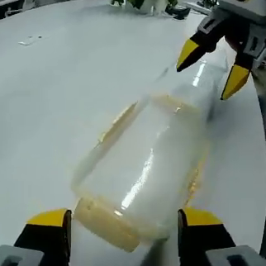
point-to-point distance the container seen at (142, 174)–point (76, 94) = 15.1 centimetres.
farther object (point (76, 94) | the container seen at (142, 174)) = Point (76, 94).
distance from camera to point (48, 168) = 16.3 centimetres.
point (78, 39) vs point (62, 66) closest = Point (62, 66).
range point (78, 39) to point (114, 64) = 17.4 centimetres.
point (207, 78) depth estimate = 34.4 centimetres.
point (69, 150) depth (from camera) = 18.0 centimetres.
